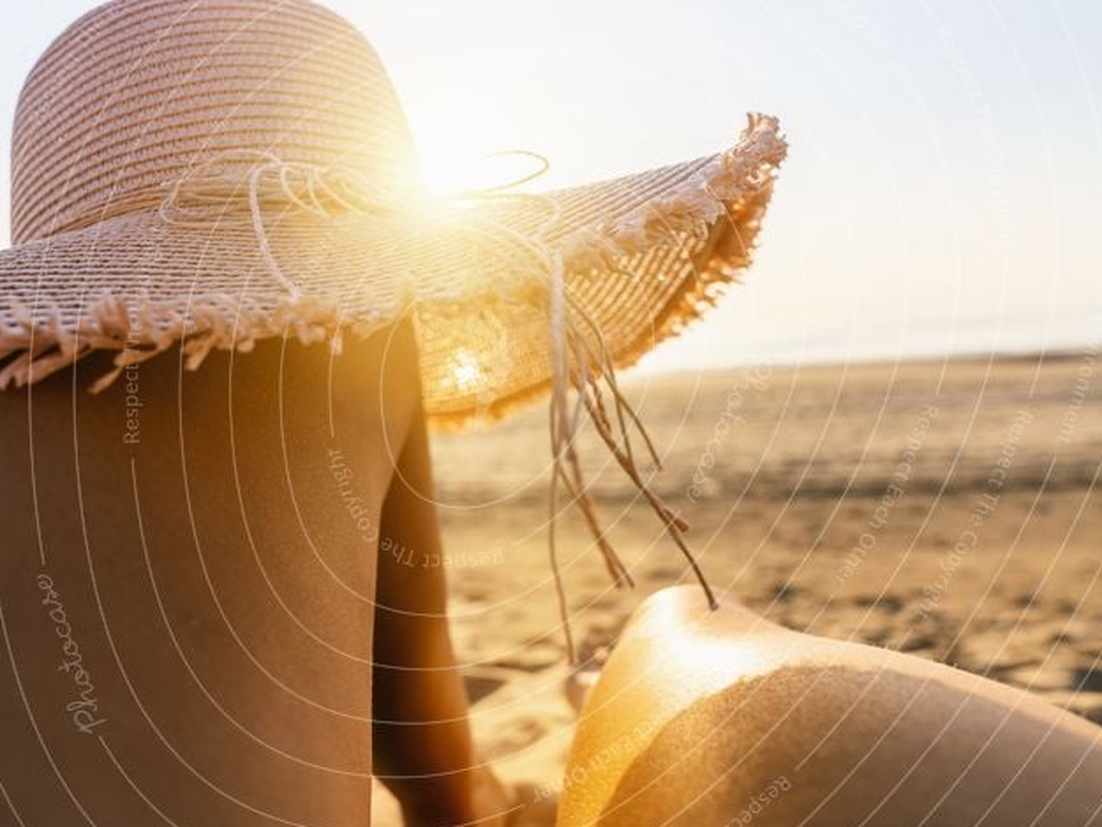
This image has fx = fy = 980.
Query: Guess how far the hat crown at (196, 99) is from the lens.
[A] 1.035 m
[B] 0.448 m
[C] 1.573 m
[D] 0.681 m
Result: B
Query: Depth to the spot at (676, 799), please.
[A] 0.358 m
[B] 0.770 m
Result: A
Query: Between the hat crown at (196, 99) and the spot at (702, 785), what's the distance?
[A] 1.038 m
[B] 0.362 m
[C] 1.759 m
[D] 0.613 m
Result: B
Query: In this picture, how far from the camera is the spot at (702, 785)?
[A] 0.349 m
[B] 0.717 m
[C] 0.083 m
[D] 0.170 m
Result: A
